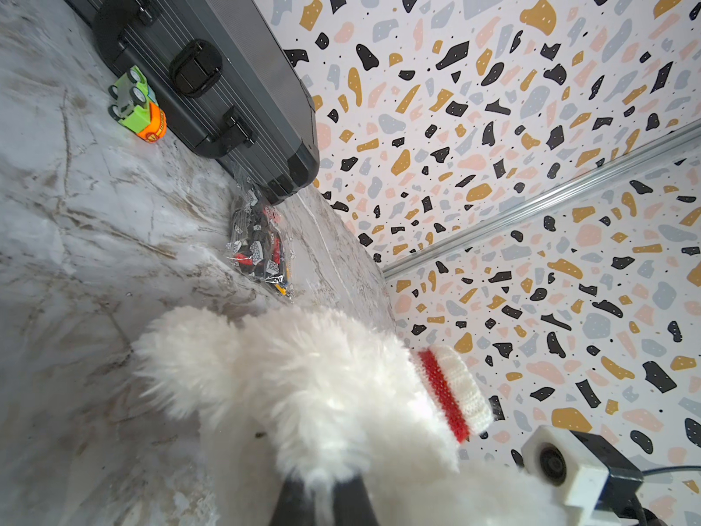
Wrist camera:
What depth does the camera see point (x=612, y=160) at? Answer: approximately 840mm
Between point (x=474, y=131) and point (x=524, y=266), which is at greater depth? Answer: point (x=524, y=266)
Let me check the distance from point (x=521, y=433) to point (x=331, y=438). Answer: approximately 801mm
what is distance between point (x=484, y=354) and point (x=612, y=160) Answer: approximately 566mm
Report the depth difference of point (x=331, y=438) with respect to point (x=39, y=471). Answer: approximately -46mm
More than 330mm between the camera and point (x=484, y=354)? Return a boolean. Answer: true
